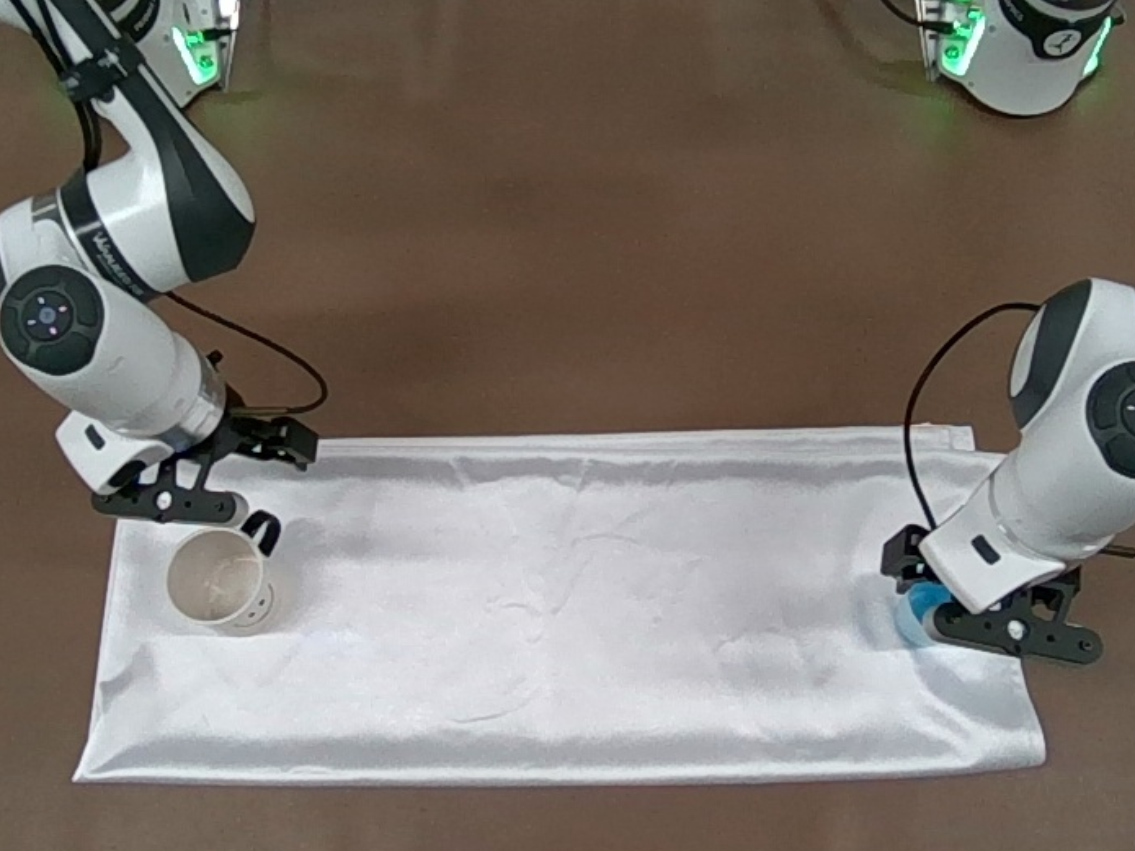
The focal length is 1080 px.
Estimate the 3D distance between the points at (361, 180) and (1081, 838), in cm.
100.7
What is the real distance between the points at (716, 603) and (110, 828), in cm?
61.0
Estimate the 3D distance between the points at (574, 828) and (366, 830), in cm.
19.3
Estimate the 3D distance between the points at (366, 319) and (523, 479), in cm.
26.2
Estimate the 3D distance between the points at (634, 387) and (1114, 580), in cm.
51.6
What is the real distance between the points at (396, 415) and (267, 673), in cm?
29.3
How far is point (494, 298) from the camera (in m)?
1.186
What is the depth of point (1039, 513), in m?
0.678
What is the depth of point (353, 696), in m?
1.044
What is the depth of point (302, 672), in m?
1.049
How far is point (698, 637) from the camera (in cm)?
104.9
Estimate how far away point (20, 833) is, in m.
1.007
